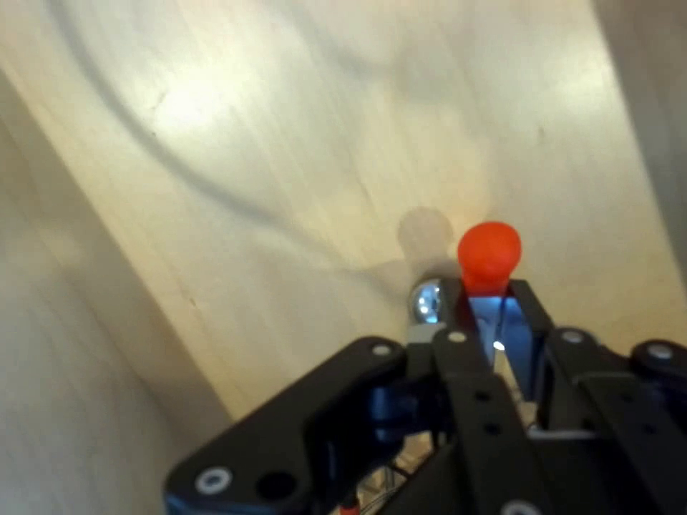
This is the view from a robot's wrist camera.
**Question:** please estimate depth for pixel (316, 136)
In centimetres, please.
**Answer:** About 18.3 centimetres from the camera.

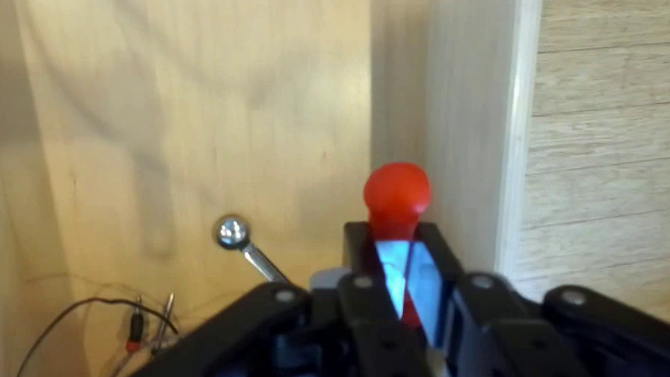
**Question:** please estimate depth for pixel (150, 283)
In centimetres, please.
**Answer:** About 32.0 centimetres from the camera.

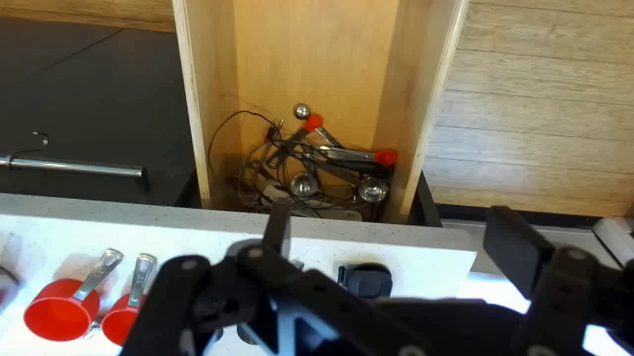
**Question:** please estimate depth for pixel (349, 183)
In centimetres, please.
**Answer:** About 52.6 centimetres from the camera.

